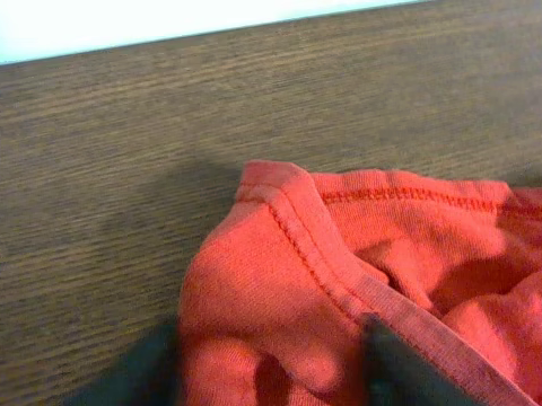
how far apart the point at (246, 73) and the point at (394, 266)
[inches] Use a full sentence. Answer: From the point at (246, 73) to the point at (394, 266) it is 4 inches.
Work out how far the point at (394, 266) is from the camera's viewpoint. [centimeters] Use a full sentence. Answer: The point at (394, 266) has a depth from the camera of 12 centimeters.
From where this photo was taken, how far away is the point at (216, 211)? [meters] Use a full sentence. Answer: The camera sees the point at (216, 211) at a depth of 0.13 meters.
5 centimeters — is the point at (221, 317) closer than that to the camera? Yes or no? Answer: No
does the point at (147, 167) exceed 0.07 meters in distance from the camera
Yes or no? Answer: Yes
